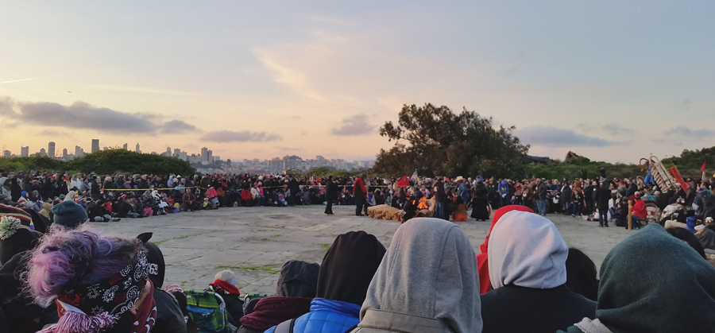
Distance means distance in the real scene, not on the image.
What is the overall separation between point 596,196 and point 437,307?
15603mm

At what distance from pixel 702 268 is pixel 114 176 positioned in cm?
2298

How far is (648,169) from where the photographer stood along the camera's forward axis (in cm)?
2153

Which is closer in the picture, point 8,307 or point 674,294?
point 674,294

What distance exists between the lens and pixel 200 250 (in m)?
9.20

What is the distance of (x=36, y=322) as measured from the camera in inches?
105

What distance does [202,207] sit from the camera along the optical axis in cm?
1944

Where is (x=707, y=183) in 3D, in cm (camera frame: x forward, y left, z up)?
(1380, -1066, -51)

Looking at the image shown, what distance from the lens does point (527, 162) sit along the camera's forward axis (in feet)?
156

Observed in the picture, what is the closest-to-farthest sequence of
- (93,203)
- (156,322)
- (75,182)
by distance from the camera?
1. (156,322)
2. (93,203)
3. (75,182)

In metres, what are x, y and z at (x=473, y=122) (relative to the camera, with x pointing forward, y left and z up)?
(34.28, -8.74, 3.30)

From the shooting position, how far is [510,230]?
6.91ft

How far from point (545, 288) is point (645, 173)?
120 ft

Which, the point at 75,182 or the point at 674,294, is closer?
the point at 674,294

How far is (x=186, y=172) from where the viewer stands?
42.4m

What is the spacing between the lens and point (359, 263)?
6.49ft

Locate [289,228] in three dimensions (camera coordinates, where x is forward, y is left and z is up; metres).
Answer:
(13.12, 1.97, -1.79)

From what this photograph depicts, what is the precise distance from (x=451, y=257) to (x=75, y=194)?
14680 millimetres

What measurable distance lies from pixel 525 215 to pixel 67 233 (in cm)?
197

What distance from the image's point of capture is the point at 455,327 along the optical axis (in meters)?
1.48

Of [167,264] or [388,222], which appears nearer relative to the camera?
[167,264]

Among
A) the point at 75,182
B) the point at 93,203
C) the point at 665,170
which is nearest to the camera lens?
the point at 93,203

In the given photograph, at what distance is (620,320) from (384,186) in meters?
25.8
